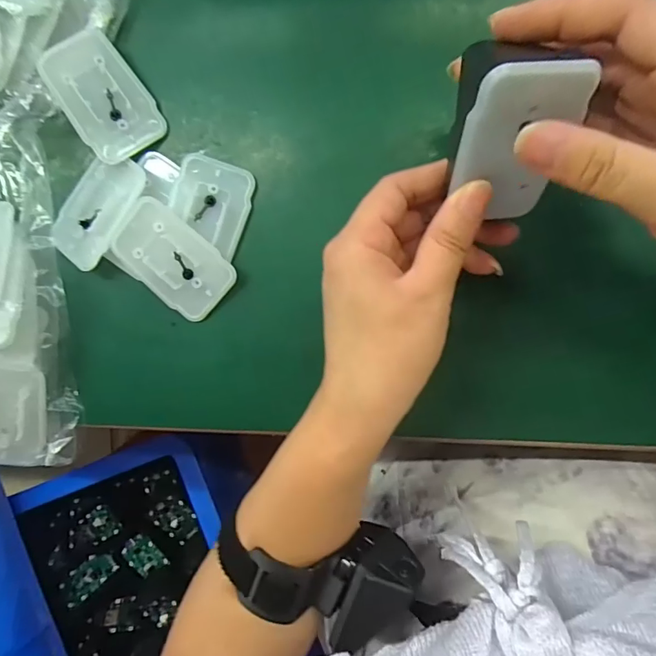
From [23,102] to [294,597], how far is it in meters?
0.296

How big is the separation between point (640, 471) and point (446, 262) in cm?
21.3

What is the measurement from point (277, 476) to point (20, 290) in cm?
18.5

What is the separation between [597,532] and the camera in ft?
0.876

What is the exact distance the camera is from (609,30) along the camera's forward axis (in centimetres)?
16.5

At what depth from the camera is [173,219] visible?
0.266 meters

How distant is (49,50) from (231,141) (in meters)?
0.105

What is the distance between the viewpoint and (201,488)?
42.1 cm

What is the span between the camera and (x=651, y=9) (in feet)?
0.510

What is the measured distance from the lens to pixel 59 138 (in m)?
0.278

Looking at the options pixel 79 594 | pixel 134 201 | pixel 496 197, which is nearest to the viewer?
pixel 496 197

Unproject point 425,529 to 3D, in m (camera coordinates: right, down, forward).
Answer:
(0.064, 0.132, 0.310)

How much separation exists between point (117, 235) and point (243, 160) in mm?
84

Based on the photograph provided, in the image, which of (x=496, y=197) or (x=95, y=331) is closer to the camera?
(x=496, y=197)

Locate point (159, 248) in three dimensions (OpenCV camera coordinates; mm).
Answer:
(-95, -45, 267)

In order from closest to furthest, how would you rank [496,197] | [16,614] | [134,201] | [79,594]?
[496,197], [134,201], [16,614], [79,594]

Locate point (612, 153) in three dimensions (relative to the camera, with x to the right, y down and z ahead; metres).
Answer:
(0.096, -0.059, 0.159)

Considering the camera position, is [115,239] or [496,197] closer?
[496,197]

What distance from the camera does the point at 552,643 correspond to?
183mm

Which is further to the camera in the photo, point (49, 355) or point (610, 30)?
point (49, 355)

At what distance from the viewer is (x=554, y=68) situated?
161 mm

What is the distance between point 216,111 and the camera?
0.269 meters

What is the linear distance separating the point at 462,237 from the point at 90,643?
511 millimetres
